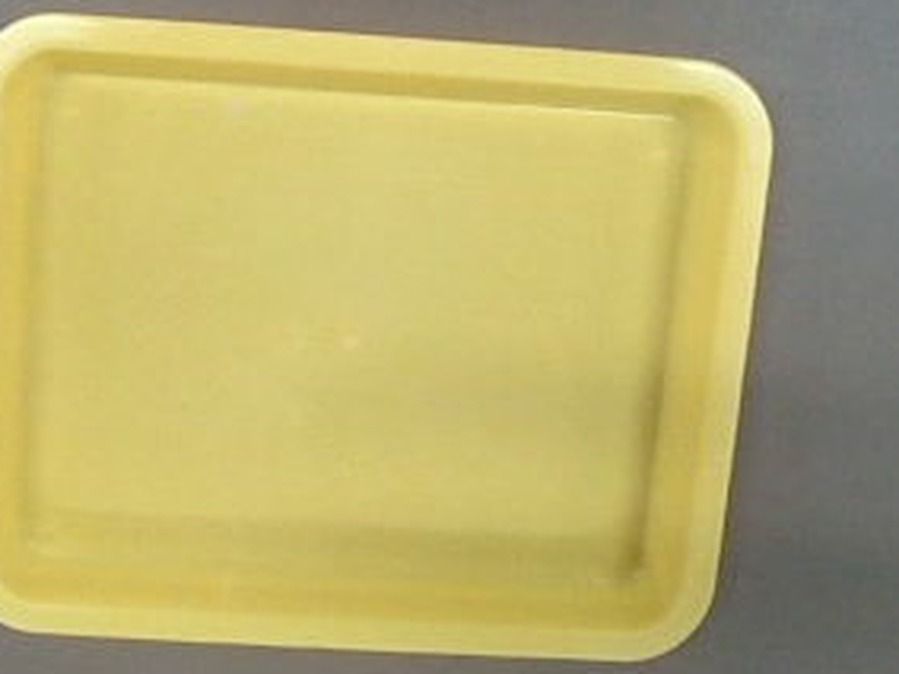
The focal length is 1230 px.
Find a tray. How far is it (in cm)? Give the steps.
Location: (366, 341)
Opposite edges: (338, 645), (374, 36)
Apparent size = sqrt((374 - 338)^2 + (645 - 36)^2) = 610 px
Real size: about 26.2 cm
Distance = focal length * real size / apparent size = 1230 * 26.2 / 610 = 52.8 cm
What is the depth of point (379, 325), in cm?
54.3
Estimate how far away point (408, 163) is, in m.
0.532
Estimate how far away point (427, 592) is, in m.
0.556
